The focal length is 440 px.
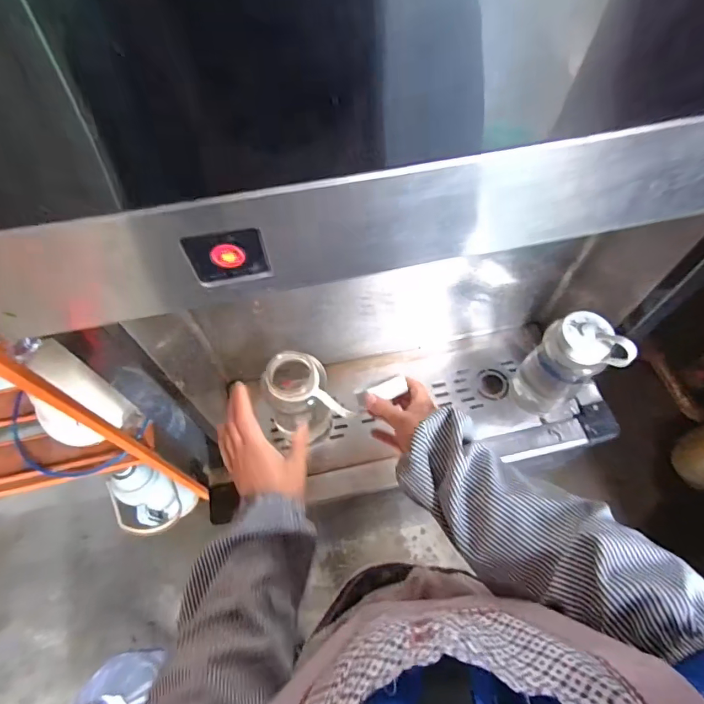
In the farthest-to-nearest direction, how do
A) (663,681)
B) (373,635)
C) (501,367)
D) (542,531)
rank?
(501,367)
(542,531)
(373,635)
(663,681)

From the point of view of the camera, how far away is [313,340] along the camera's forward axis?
73.1 centimetres

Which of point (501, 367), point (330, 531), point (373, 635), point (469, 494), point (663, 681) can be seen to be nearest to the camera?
point (663, 681)

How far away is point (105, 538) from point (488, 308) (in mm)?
1339

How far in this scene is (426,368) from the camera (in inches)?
30.19

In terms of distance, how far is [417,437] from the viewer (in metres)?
0.436

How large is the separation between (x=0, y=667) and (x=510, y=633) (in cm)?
149.3

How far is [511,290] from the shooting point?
773 millimetres

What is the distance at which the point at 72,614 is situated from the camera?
4.227 ft

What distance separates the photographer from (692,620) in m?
0.289

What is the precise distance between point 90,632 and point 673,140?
1.678 metres

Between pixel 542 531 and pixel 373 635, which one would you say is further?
pixel 542 531

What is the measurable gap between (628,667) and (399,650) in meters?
0.123

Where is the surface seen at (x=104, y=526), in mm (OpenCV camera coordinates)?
(-778, 546, 1390)

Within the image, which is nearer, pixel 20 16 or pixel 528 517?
pixel 528 517

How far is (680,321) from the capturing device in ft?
4.348

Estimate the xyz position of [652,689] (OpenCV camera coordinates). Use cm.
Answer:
(15.0, 16.8, 22.1)

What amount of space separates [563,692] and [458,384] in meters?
0.539

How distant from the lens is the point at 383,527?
1.282 metres

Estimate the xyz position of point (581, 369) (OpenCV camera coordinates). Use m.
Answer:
(0.304, 0.023, 0.587)

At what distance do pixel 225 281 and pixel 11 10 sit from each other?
496mm

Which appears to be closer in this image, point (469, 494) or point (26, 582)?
point (469, 494)

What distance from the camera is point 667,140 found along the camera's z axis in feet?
0.822
